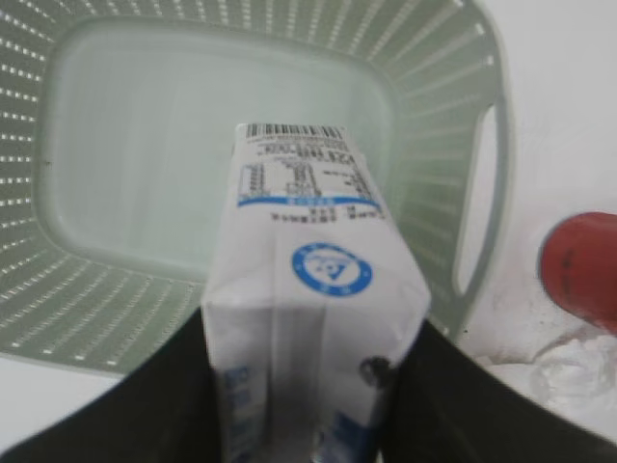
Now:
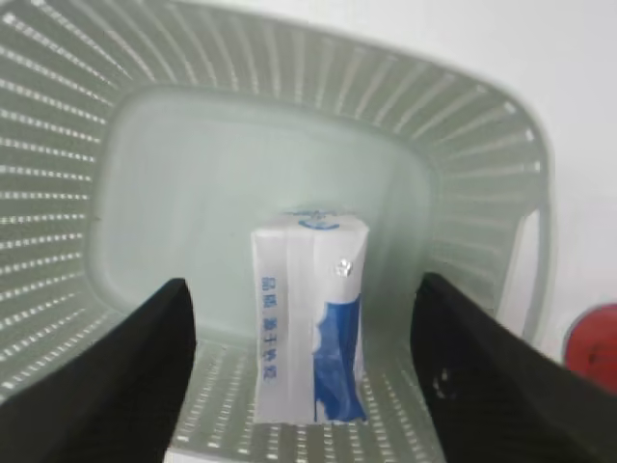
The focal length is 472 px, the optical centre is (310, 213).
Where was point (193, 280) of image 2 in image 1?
[153, 221]
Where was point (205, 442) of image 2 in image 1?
hidden
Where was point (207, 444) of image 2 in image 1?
hidden
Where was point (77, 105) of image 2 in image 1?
[12, 36]
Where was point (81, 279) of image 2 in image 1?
[33, 224]
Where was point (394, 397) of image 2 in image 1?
hidden
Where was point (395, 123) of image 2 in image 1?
[350, 44]
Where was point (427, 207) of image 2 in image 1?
[388, 133]
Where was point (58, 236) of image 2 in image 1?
[4, 180]
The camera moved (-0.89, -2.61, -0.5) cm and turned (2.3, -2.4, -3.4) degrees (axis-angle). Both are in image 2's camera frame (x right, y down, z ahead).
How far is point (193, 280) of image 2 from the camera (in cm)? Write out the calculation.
In image 1: (153, 221)
Lens distortion: small
Corrected for the turn = (153, 221) rotated by (-2.3, 2.4, 3.4) degrees = (174, 231)
Parallax in y = 231 - 280 = -49 px
Pixels from centre = 231 - 213 = 18 px
Depth = (focal length * move down - pixels from centre * move ahead) / parallax = (472 * (-2.61) - 18 * (-0.5)) / (-49) = (-1231.92 - (-9)) / (-49) = -1222.92 / (-49) = 25.0 cm
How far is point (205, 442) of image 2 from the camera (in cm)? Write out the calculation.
In image 1: hidden, so can't triangulate
Depth ~ 18.0 cm
